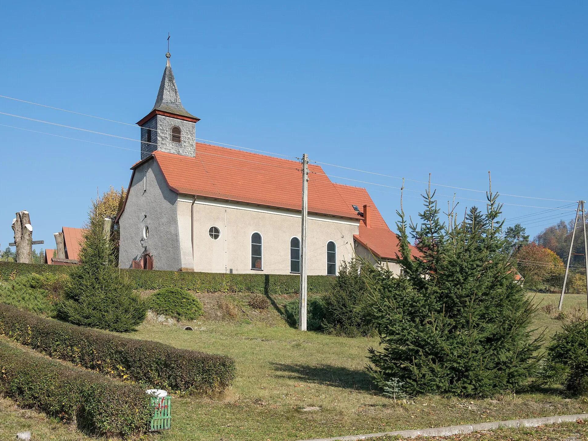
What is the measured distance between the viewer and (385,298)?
10.9m

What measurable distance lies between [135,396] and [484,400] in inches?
264

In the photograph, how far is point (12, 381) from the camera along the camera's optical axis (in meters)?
9.03

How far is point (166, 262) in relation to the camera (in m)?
29.8

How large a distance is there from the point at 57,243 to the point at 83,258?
14748 millimetres

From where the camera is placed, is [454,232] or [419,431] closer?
[419,431]

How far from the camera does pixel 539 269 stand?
58671 millimetres

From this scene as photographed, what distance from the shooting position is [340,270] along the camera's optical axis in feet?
82.0

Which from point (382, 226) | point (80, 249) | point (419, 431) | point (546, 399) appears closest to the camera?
point (419, 431)

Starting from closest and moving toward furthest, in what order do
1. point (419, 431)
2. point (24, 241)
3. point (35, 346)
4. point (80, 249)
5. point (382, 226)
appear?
point (419, 431), point (35, 346), point (80, 249), point (24, 241), point (382, 226)

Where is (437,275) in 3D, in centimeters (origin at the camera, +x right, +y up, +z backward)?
(302, -116, -1103)

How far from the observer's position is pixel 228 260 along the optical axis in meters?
30.3

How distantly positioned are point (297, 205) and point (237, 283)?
7.89m

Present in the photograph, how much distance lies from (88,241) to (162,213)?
36.3 ft

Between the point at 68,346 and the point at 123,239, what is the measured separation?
75.8 ft

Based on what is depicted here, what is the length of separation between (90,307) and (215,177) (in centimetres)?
1465

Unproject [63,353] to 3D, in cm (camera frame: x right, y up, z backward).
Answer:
(-572, -331, -1291)

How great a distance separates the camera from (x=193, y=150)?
33055 millimetres

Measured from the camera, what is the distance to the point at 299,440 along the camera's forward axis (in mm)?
7407

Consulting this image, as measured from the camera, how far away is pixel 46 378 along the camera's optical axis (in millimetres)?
8397

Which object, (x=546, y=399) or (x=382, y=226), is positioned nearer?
(x=546, y=399)

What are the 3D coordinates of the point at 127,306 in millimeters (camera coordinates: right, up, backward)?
(-6145, -3163, -19212)

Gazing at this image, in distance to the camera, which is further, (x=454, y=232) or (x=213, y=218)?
(x=213, y=218)
